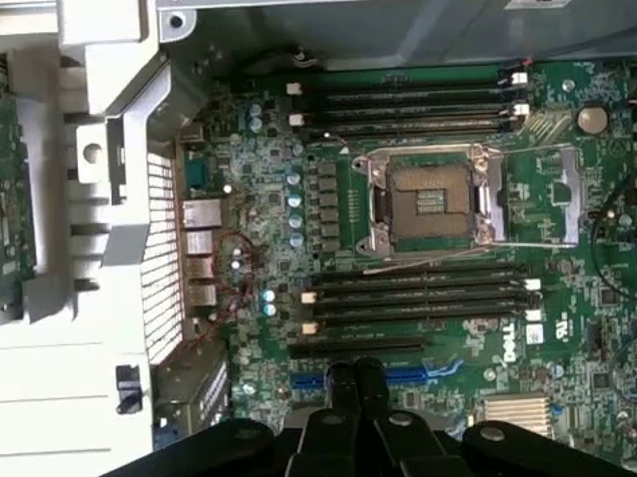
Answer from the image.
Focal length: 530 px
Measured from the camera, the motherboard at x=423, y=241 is 0.36 meters away.
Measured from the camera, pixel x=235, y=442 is 0.10 meters away.
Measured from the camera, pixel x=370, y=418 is 0.12 meters away.
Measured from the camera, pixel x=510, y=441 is 0.10 meters away.
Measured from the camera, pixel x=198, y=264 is 0.34 meters away.
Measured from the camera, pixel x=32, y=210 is 0.36 meters away.
